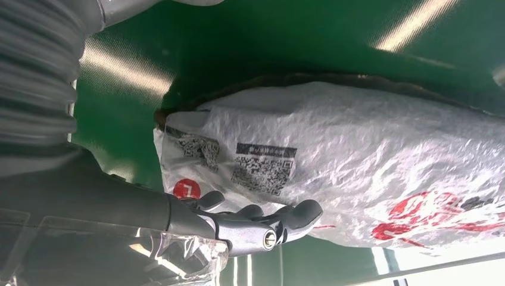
**Question:** The package located at x=393, y=156 — depth in m?
**Answer:** 0.084 m

**Question:** In the real world, how wide is the barcode label located at x=262, y=171 in m?
**Answer:** 0.018 m

